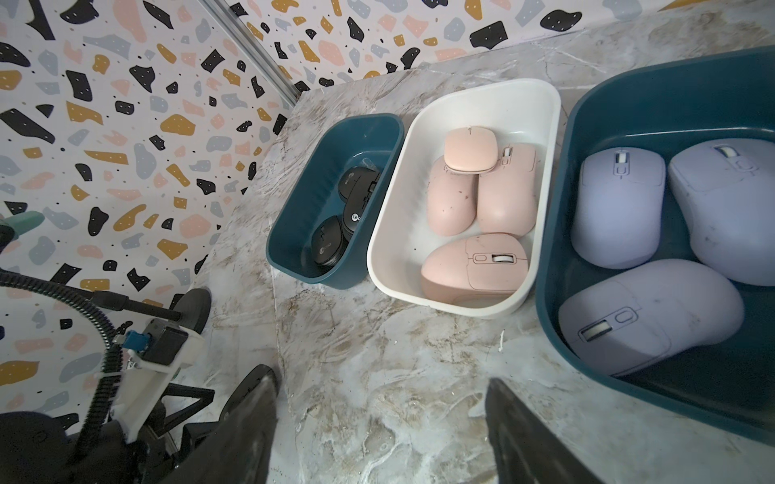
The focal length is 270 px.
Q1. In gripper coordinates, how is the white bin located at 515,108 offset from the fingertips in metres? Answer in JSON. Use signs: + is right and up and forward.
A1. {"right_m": 0.150, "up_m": 0.076, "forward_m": 0.278}

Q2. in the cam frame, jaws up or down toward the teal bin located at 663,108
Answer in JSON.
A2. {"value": "up"}

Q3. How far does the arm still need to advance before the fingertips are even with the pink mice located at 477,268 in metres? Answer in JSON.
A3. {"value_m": 0.156}

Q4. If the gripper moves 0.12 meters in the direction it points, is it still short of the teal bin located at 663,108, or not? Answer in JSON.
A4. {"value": true}

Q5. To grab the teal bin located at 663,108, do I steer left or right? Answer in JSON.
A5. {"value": "right"}

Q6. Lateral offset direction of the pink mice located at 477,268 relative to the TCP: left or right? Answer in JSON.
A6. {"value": "right"}

